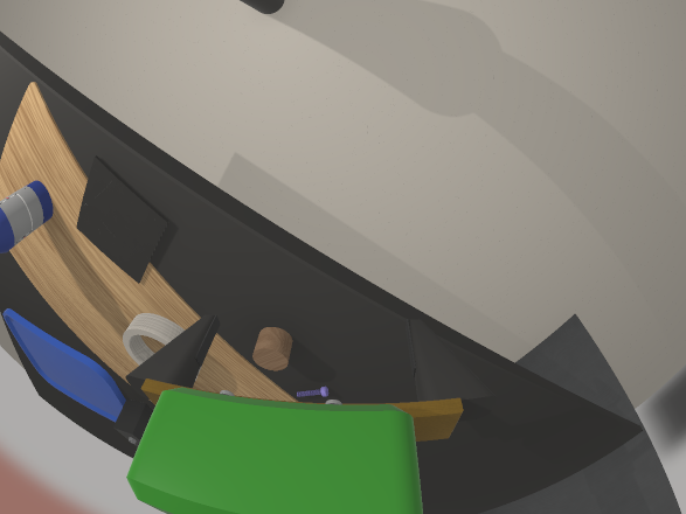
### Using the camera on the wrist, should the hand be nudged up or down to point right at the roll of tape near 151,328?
down

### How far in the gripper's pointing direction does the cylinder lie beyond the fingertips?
2.5 inches

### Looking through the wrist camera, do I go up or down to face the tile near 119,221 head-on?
up

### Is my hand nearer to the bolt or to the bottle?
the bolt

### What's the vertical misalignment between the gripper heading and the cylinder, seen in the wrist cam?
3.8 inches down

